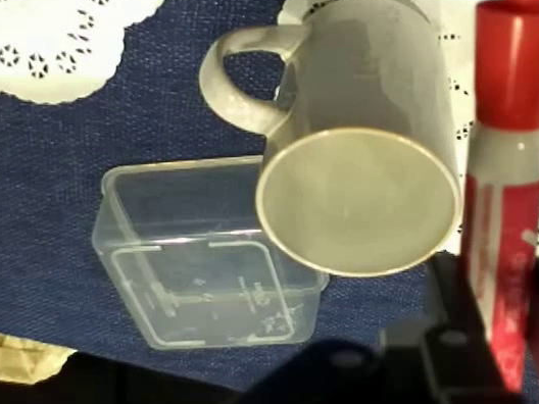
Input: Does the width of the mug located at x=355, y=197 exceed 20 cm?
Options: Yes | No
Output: No
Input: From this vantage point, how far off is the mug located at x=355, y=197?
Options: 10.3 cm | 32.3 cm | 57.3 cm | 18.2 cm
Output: 32.3 cm
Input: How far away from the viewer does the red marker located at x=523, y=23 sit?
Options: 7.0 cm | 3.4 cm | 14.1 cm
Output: 14.1 cm
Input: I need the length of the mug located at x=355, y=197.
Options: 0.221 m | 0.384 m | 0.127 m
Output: 0.127 m
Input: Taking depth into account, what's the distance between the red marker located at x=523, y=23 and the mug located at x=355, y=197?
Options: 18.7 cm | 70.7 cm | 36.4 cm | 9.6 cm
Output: 18.7 cm
